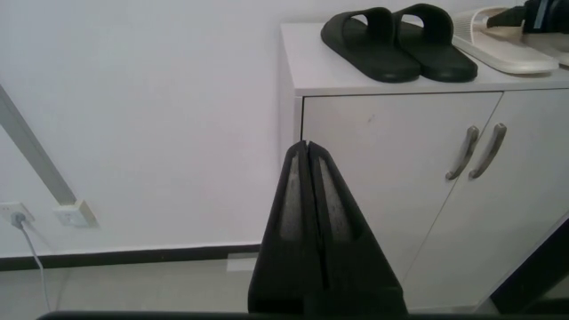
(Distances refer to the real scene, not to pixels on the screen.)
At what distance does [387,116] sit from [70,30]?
49.4 cm

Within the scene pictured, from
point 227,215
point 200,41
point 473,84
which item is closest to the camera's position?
point 473,84

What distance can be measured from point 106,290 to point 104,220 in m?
0.220

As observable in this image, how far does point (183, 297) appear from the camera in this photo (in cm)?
78.0

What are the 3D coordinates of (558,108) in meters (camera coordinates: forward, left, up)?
(0.336, -0.326, 0.064)

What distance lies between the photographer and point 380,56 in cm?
31.8

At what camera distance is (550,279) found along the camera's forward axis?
623 mm

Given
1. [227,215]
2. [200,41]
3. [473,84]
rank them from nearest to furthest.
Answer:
1. [473,84]
2. [200,41]
3. [227,215]

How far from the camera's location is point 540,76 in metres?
0.319

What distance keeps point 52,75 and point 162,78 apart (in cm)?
18.2

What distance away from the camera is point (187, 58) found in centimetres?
49.3

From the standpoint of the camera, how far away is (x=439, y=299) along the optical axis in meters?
0.632

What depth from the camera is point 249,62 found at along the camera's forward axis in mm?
506

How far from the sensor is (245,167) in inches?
25.56

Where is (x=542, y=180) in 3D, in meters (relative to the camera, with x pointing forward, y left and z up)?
(0.418, -0.383, -0.028)

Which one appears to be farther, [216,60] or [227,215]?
[227,215]

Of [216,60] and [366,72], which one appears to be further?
[216,60]

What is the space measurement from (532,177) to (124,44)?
0.659 meters

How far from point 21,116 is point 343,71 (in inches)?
23.33

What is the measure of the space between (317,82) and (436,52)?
0.153 metres

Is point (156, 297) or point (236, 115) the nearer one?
point (236, 115)

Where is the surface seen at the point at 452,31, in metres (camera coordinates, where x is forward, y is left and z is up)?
(0.352, -0.210, 0.161)

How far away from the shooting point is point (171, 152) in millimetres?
609
